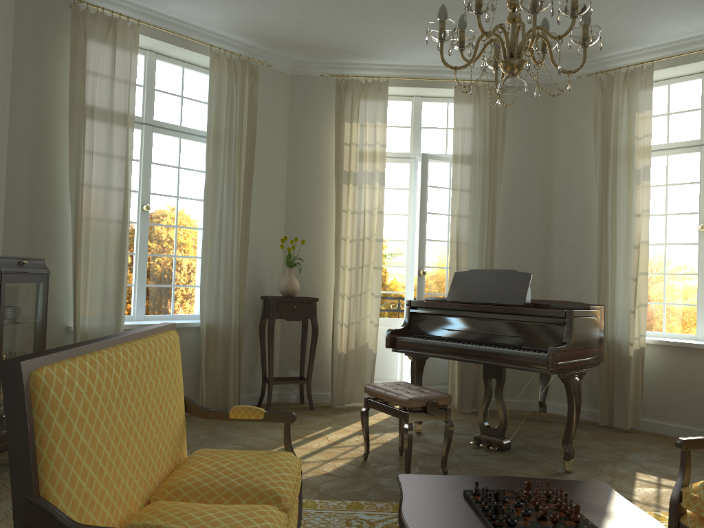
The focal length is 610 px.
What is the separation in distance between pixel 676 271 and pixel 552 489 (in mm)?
4204

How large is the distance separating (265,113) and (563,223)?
10.9 feet

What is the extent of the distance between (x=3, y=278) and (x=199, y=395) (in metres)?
2.52

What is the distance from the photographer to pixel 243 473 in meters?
2.26

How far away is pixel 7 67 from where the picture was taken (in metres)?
4.58

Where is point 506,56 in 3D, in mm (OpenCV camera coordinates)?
(661, -887, 2609)

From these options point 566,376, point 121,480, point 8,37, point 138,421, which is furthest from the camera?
point 8,37

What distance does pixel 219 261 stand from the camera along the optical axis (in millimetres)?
5741

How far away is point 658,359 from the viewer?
5.65 m

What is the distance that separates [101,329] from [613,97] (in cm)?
513

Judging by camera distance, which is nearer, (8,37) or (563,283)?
(8,37)

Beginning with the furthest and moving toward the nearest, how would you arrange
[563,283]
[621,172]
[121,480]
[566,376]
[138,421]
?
[563,283], [621,172], [566,376], [138,421], [121,480]

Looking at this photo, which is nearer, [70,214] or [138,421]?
[138,421]

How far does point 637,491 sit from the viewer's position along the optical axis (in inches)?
157

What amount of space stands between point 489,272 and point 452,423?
53.2 inches

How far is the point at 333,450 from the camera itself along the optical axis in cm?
467

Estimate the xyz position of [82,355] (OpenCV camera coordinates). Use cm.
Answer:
(-78, 27, 178)

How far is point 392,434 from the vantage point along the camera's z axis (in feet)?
17.1

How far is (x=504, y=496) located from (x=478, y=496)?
106 millimetres

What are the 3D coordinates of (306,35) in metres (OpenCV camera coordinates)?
(-0.43, -2.15, 5.75)

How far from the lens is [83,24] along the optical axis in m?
4.84

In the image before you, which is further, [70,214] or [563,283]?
[563,283]

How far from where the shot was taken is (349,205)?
6361 mm
